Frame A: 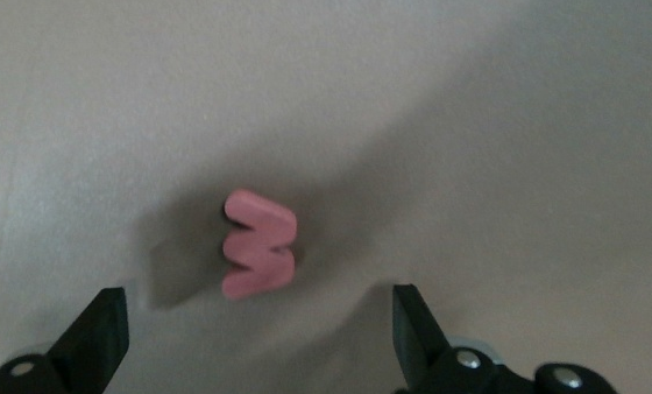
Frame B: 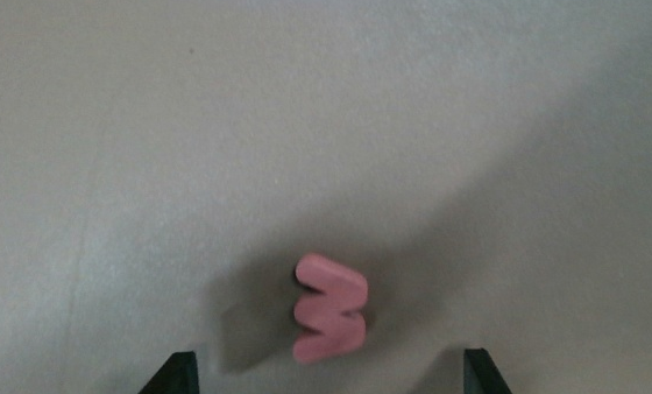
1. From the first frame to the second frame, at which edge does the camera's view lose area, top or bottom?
bottom
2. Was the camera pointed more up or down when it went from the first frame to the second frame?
up
